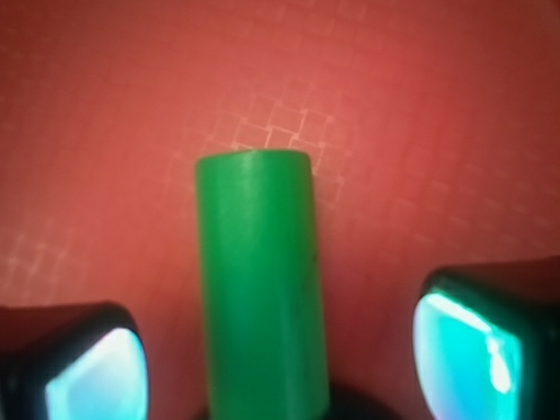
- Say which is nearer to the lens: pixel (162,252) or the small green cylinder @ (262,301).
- Pretty sure it's the small green cylinder @ (262,301).
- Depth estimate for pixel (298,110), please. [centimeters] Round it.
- It's roughly 11 cm from the lens.
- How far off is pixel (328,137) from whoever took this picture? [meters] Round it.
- 0.11 m, roughly.
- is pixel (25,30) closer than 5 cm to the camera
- no
